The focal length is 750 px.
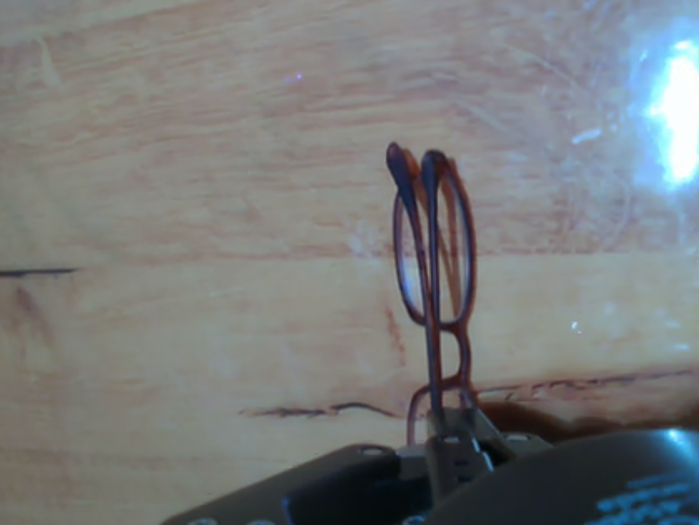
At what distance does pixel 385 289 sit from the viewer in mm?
260

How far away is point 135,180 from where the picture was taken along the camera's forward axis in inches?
12.17

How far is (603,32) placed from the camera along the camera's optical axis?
0.733ft

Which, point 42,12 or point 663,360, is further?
point 42,12

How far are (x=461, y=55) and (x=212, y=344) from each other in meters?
0.14

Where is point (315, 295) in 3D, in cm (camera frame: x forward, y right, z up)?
(27.3, -1.2, -1.2)

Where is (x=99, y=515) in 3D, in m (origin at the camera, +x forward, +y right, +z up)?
(0.330, -0.110, -0.111)

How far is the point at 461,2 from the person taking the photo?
0.24 m

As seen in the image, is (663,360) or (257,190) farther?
(257,190)

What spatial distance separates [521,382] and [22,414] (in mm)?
236

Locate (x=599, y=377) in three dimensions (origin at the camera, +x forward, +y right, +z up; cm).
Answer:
(22.9, 7.5, -3.4)

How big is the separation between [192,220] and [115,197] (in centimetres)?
4.2

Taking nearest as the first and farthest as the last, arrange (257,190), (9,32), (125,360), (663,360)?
1. (663,360)
2. (257,190)
3. (125,360)
4. (9,32)

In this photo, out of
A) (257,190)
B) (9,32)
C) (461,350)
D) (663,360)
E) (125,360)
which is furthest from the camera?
(9,32)

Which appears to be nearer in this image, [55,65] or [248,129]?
[248,129]

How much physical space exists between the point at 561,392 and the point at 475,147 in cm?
8.1

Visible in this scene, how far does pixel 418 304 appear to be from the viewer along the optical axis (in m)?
0.26

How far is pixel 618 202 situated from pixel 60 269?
9.25 inches

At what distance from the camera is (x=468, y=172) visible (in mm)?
244

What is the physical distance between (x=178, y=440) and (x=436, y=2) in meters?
0.20

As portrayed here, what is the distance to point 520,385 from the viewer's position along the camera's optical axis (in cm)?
24.1

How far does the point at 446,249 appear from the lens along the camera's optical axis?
0.25 m

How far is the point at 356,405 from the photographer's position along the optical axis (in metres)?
0.27
